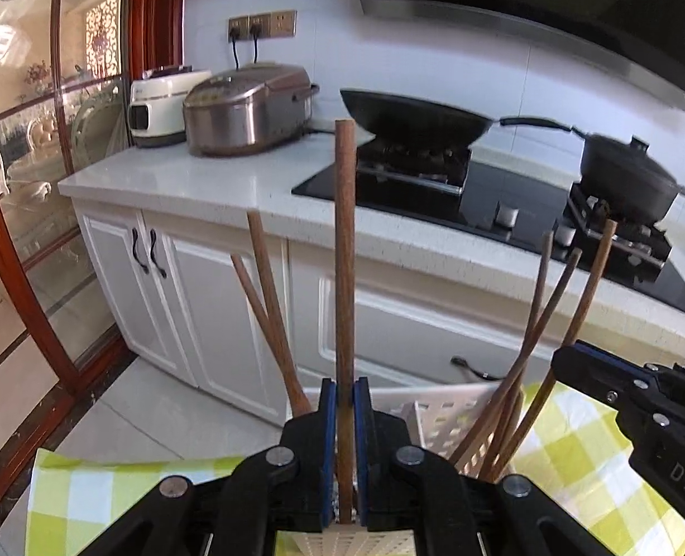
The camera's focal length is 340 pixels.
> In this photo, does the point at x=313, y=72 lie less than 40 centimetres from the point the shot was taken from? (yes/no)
no
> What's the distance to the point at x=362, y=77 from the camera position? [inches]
34.5 inches
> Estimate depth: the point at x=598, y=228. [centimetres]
51.6 centimetres
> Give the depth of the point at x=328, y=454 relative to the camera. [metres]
0.078 metres
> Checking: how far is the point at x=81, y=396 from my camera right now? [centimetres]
103.0 centimetres
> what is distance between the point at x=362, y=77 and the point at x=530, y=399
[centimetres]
91.5 centimetres
